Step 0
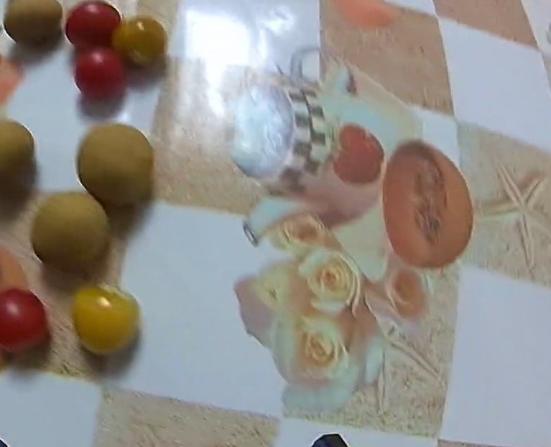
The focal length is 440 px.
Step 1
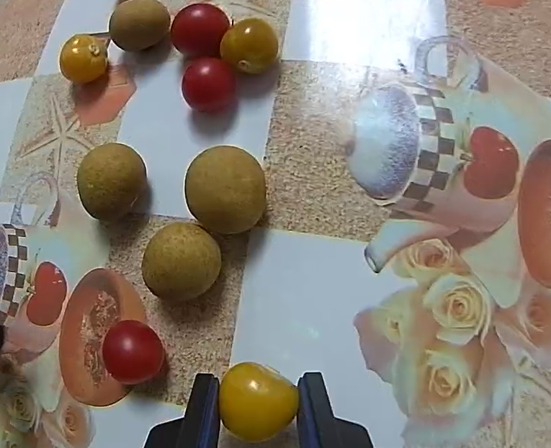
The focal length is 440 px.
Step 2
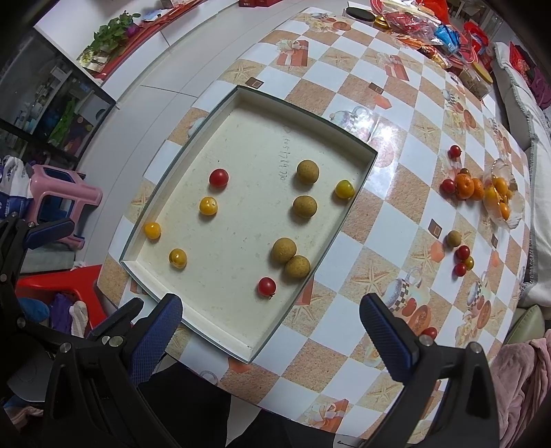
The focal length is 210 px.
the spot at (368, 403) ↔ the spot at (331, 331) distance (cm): 15.2
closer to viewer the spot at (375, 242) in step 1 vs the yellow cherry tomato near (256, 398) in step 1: yellow cherry tomato near (256, 398) in step 1
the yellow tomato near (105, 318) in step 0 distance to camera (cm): 12.5
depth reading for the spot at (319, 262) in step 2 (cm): 21.3
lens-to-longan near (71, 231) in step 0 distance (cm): 12.8
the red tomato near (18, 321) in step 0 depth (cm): 12.0
